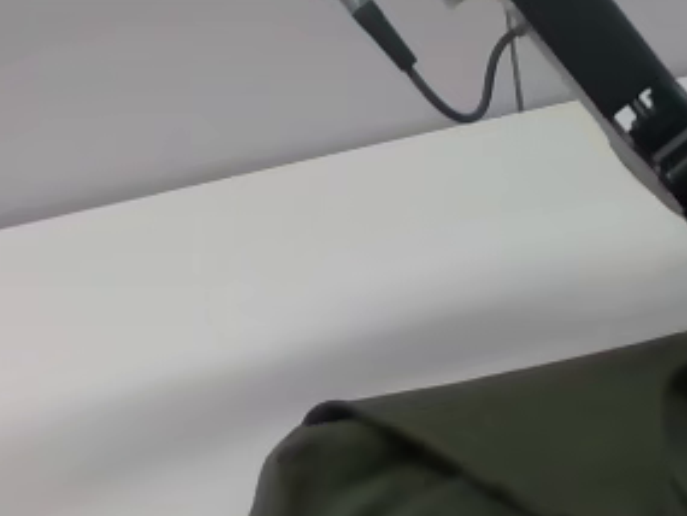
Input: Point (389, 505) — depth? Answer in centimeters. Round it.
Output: It's 48 cm away.
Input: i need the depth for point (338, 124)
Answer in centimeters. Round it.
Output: It's 86 cm away.
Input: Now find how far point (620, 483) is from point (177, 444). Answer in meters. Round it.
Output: Approximately 0.18 m.
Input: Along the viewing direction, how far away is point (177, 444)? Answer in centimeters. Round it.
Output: It's roughly 57 cm from the lens.
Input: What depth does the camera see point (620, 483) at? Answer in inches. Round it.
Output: It's about 18 in away.
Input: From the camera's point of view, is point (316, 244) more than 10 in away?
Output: yes
